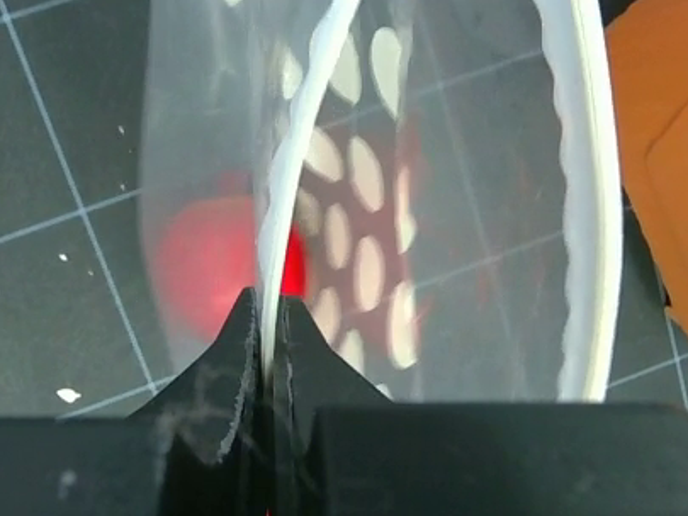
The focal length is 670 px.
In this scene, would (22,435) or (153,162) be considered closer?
(22,435)

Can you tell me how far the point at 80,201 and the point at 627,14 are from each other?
0.312m

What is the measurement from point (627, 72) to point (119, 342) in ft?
1.008

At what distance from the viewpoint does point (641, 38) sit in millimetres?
337

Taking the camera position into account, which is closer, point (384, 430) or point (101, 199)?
point (384, 430)

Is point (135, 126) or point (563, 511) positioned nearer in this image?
point (563, 511)

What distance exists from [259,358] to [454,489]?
0.252 ft

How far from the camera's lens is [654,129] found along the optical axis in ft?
1.077

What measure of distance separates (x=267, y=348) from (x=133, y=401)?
301 mm

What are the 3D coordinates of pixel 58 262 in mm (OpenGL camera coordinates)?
(-158, -2, -357)

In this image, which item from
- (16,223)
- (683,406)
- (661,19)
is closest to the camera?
(661,19)

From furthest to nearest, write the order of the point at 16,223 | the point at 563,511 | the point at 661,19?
1. the point at 16,223
2. the point at 661,19
3. the point at 563,511

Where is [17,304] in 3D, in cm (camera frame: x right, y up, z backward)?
(-18.1, -2.6, -35.6)

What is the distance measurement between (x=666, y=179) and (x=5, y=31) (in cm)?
34.4

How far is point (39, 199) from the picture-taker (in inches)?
13.69

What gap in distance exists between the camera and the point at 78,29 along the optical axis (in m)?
0.335

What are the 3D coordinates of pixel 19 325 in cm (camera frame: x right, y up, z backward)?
(-18.1, -3.8, -35.9)

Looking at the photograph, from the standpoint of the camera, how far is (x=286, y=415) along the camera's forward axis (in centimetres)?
8.6

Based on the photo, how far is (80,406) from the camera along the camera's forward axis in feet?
1.232

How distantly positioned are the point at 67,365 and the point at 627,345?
345 millimetres

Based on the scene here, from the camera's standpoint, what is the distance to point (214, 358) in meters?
0.103

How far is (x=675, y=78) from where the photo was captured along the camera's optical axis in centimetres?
30.5

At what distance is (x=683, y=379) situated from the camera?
1.501 feet
